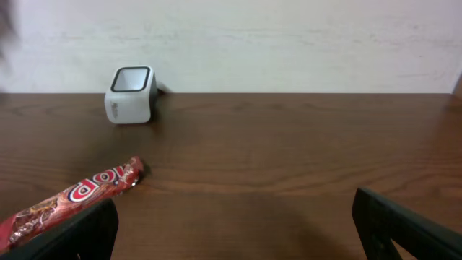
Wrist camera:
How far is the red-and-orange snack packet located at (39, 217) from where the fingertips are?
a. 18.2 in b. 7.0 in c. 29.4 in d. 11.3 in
d.
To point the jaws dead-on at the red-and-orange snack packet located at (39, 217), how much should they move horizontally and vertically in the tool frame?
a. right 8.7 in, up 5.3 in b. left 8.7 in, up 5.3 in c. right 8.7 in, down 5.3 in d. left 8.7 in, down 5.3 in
d.
